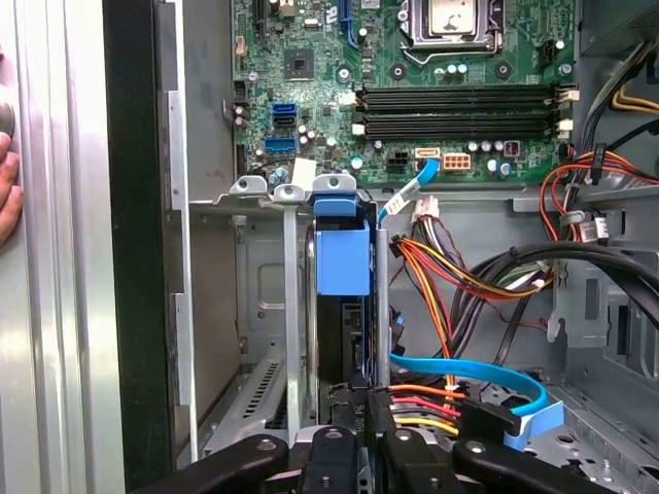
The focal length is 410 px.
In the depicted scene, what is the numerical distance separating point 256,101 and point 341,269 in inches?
7.44

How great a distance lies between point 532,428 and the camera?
5.10 inches

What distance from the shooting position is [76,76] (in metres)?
0.324

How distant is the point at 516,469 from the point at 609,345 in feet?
0.872

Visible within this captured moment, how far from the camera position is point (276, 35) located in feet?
0.976

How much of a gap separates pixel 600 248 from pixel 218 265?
0.761ft

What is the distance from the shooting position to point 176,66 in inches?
6.01

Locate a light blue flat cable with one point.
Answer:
(474, 373)

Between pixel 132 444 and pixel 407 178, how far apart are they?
23.6 cm

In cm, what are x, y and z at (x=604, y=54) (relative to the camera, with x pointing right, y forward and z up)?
(20.2, 29.5, 14.5)

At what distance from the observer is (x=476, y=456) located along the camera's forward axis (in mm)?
102

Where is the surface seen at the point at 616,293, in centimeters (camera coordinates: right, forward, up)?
(21.7, 30.5, -3.2)

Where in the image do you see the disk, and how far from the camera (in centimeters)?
[343, 262], 16.5 centimeters

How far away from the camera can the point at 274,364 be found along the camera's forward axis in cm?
30.4

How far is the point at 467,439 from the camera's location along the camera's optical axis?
110mm

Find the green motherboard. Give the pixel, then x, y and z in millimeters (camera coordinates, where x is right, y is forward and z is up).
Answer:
(463,62), at (98, 293, 137)

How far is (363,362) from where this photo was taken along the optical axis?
0.173 m

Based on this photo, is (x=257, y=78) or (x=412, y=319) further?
(x=412, y=319)

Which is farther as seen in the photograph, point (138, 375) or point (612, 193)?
point (612, 193)

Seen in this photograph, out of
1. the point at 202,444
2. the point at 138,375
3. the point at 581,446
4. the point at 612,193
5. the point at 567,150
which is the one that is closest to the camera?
the point at 138,375
